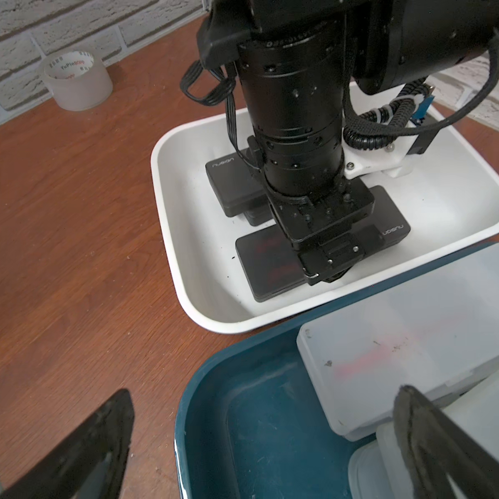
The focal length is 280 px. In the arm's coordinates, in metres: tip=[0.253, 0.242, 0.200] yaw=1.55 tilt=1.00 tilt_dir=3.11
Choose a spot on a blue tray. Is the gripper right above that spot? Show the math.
Blue tray: at (260, 445)
Going straight down, the gripper lands at: (264, 416)
Offset right in the image ≈ -0.003 m
Offset up in the image ≈ -0.021 m
Image right, in the arm's axes = (cos(yaw), sin(yaw)) = (cos(1.55), sin(1.55)) = (0.021, 1.000)
Image up, in the arm's axes = (-sin(yaw), cos(yaw)) = (-1.000, 0.021)
Move = offset right × image right + offset up × image up = -0.003 × (0.021, 1.000) + (-0.021) × (-1.000, 0.021) = (0.021, -0.003) m
Target = tip + move = (0.253, 0.242) + (0.021, -0.003) = (0.274, 0.239) m
Length of the move = √(0.021² + (-0.003)²) = 0.021 m
Lined up (within 0.02 m)? 0.021 ≥ 0.02, so no
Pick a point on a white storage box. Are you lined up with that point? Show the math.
White storage box: at (431, 333)
Going straight down, the gripper lands at: (264, 416)
Offset right in the image ≈ 0.120 m
Offset up in the image ≈ 0.049 m
Image right, in the arm's axes = (cos(yaw), sin(yaw)) = (cos(1.55), sin(1.55)) = (0.021, 1.000)
Image up, in the arm's axes = (-sin(yaw), cos(yaw)) = (-1.000, 0.021)
Move = offset right × image right + offset up × image up = 0.120 × (0.021, 1.000) + 0.049 × (-1.000, 0.021) = (-0.046, 0.121) m
Target = tip + move = (0.253, 0.242) + (-0.046, 0.121) = (0.207, 0.363) m
Length of the move = √((-0.046)² + 0.121²) = 0.129 m
Lined up (within 0.02 m)? 0.129 ≥ 0.02, so no
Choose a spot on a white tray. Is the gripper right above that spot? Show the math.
White tray: at (453, 200)
Going straight down, the gripper lands at: (264, 416)
Offset right in the image ≈ 0.228 m
Offset up in the image ≈ 0.215 m
Image right, in the arm's axes = (cos(yaw), sin(yaw)) = (cos(1.55), sin(1.55)) = (0.021, 1.000)
Image up, in the arm's axes = (-sin(yaw), cos(yaw)) = (-1.000, 0.021)
Move = offset right × image right + offset up × image up = 0.228 × (0.021, 1.000) + 0.215 × (-1.000, 0.021) = (-0.210, 0.233) m
Target = tip + move = (0.253, 0.242) + (-0.210, 0.233) = (0.043, 0.475) m
Length of the move = √((-0.210)² + 0.233²) = 0.314 m
Lined up (within 0.02 m)? 0.314 ≥ 0.02, so no
